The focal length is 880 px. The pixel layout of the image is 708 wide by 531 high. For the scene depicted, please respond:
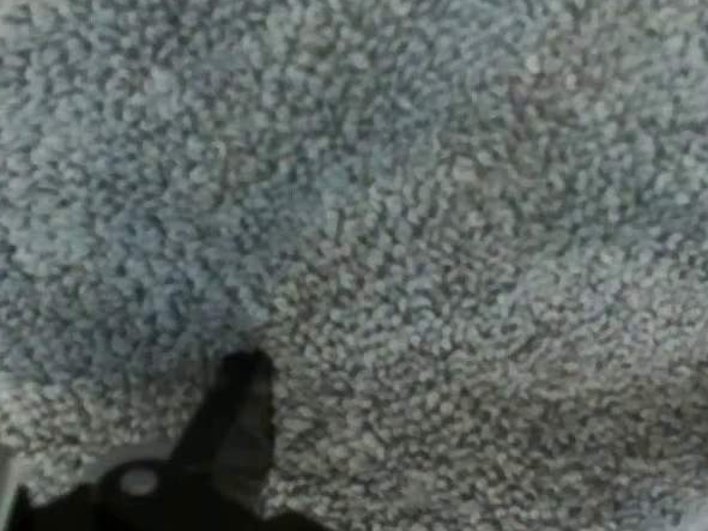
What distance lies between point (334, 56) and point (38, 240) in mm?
57

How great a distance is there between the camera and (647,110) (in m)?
0.146

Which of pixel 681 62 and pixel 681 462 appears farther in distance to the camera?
pixel 681 462

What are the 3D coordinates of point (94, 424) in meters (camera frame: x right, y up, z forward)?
(-0.046, -0.028, 0.156)

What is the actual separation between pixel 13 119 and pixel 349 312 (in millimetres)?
63

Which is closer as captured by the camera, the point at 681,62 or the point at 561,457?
the point at 681,62

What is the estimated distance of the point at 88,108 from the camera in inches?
5.47

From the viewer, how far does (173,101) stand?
0.139 meters

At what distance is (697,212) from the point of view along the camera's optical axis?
15.2 cm

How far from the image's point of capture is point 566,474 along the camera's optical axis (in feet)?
0.547

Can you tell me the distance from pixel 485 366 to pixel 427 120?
4.6cm

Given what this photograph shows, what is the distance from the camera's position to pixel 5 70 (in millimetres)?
136

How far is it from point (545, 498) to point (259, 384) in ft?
0.208

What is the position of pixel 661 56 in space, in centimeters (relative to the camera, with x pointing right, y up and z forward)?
(5.0, 3.4, 14.4)

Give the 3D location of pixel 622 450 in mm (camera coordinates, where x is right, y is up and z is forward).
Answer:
(51, -35, 166)

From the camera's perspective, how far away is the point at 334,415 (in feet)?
0.523

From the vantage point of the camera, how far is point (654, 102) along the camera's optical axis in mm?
146

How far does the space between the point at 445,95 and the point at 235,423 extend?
2.44 inches

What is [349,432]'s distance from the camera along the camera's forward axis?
0.161 meters

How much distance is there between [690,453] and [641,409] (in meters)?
0.014

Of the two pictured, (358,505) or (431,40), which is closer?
(431,40)
